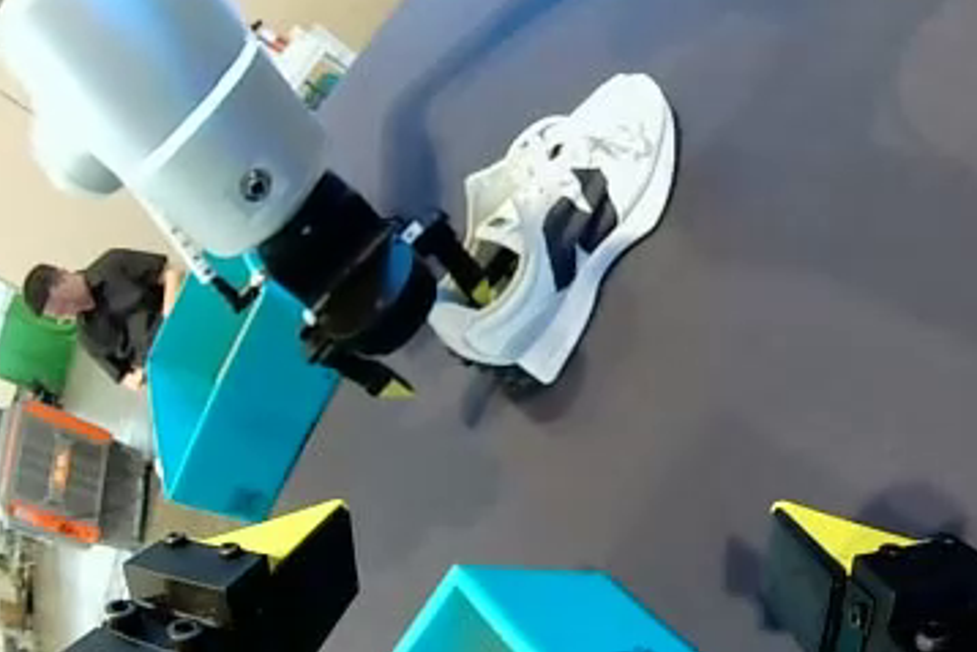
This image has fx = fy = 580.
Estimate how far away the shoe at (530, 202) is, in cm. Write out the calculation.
Actual size: about 13.3 cm
Opposite edges: (480, 169), (617, 259)
Size in the image = sqrt((617 - 480)^2 + (259 - 169)^2) = 164 px
Depth = focal length * actual size / size in the image = 580 * 13.3 / 164 = 47.0 cm
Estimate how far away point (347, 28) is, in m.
2.099
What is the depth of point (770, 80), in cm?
46.5
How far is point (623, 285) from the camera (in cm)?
46.9
